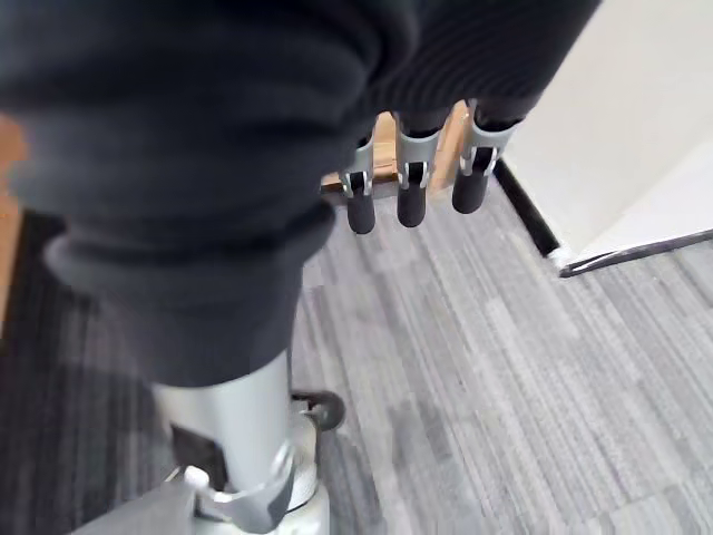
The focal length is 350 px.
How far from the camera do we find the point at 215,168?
0.061 metres

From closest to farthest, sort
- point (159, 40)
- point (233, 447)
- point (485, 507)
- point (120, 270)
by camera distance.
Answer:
point (159, 40), point (120, 270), point (233, 447), point (485, 507)

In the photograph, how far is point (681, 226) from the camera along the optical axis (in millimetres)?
706

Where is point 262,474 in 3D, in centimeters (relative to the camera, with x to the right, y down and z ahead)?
(-3.4, 8.3, 15.4)

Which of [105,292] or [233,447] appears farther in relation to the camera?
[233,447]

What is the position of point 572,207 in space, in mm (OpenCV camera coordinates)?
(473, -156, 719)

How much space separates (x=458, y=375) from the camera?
2.023ft

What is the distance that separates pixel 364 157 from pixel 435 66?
0.259 feet

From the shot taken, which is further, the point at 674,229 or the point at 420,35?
the point at 674,229

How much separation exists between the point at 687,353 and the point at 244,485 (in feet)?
2.770

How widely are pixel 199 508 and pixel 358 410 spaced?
15.88 inches

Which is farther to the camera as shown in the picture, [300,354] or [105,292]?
[300,354]

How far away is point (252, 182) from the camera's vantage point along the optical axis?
0.067m

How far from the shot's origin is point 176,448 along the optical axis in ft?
0.461

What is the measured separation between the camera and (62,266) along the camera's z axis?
8.4 centimetres

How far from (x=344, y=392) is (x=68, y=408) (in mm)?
466

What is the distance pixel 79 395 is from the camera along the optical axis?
60.4 centimetres

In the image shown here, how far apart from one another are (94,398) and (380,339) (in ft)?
1.654

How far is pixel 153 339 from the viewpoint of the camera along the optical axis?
3.96 inches

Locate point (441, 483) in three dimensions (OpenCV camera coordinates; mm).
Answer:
(155, 301, 536)

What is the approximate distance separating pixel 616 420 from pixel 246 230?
732 millimetres

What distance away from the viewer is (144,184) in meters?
0.064

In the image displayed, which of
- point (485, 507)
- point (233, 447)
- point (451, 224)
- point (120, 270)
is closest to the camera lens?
point (120, 270)
